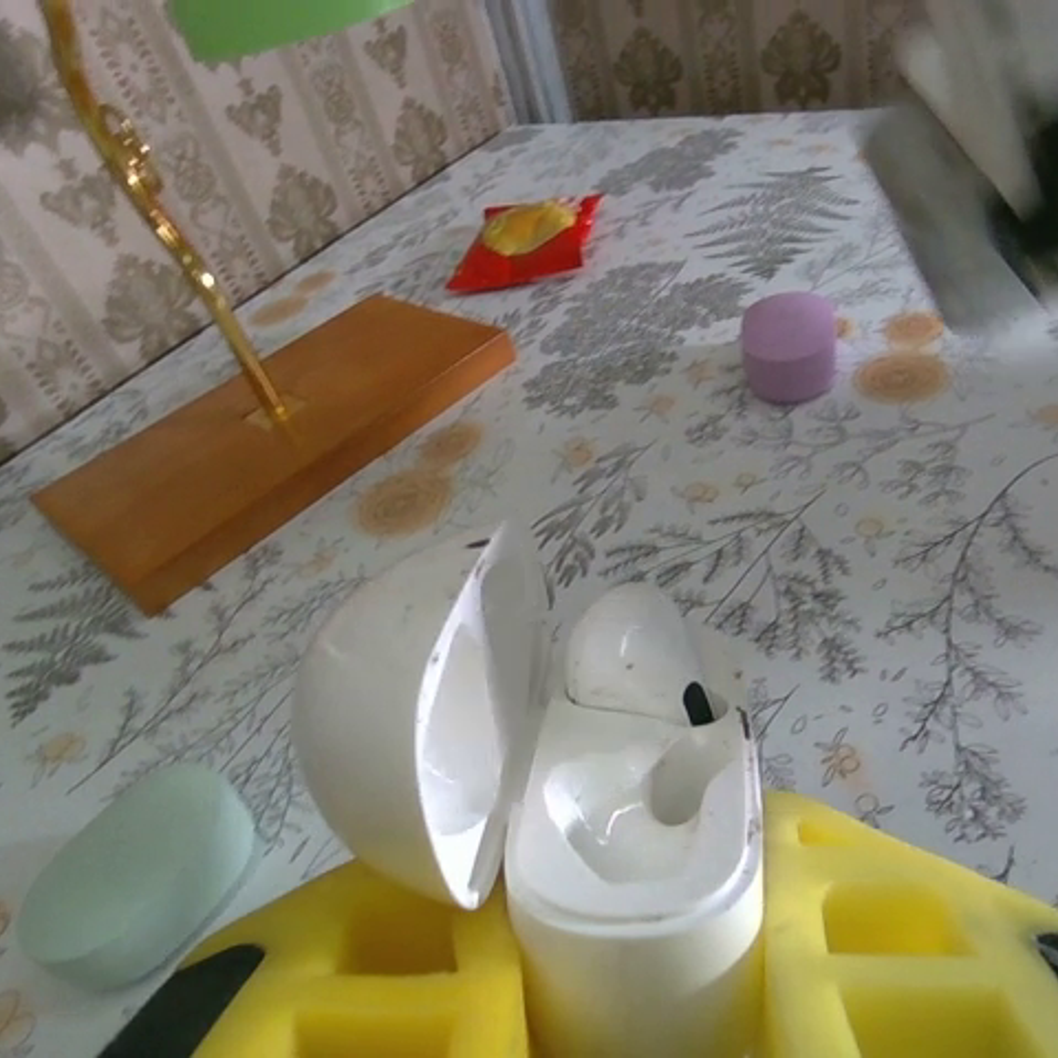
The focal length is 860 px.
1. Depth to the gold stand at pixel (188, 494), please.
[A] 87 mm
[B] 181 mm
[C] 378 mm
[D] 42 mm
[C] 378 mm
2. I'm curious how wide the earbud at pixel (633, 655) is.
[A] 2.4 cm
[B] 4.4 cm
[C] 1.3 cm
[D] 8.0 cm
[C] 1.3 cm
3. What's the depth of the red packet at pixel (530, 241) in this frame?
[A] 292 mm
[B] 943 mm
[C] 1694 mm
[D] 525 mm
[D] 525 mm
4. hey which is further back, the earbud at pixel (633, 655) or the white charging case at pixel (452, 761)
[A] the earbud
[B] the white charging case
[A] the earbud
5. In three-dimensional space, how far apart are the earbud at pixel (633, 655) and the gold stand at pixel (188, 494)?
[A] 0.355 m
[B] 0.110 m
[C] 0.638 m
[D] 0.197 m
[A] 0.355 m
